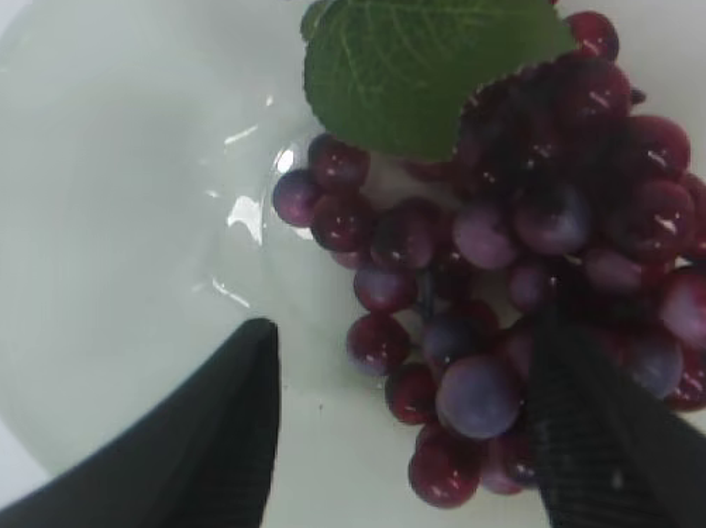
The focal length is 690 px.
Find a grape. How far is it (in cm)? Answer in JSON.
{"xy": [479, 400], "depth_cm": 16.0}
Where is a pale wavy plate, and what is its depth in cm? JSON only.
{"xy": [141, 114], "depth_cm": 19.9}
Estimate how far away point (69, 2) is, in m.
0.170
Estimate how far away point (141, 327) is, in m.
0.199
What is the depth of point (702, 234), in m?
0.151
